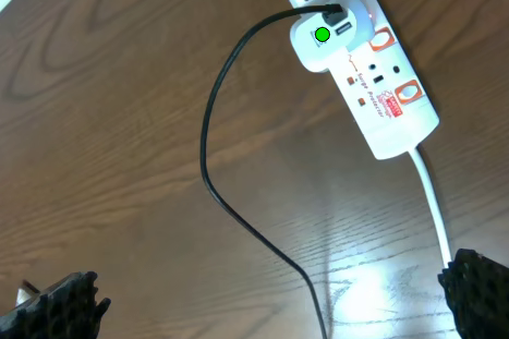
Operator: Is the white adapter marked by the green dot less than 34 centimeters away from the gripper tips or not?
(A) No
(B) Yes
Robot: B
